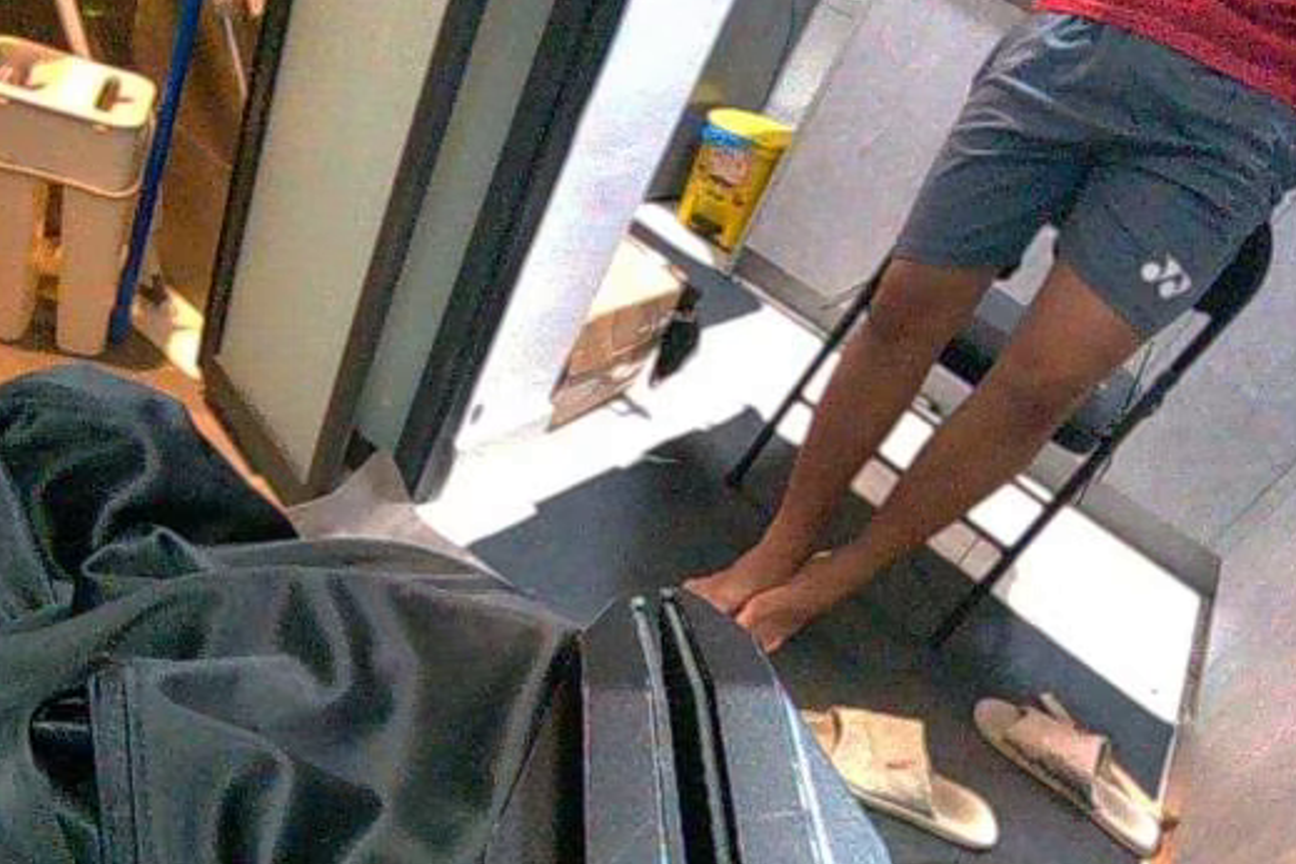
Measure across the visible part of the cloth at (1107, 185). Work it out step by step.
Real span ≈ 32.7 cm
Edge pixels: (959, 116), (1239, 248)
Span in pixels = √((1239 - 959)² + (248 - 116)²) = 310 px
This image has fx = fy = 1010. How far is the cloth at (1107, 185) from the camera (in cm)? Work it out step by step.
Distance from the camera = focal length × real span / span in pixels = 1010 × 32.7 / 310 = 106.5 cm
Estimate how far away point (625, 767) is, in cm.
7.8
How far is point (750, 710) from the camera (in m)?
0.083
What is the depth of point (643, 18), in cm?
100.4
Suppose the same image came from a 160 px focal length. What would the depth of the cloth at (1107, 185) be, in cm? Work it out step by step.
Distance from the camera = focal length × real span / span in pixels = 160 × 32.7 / 310 = 16.9 cm
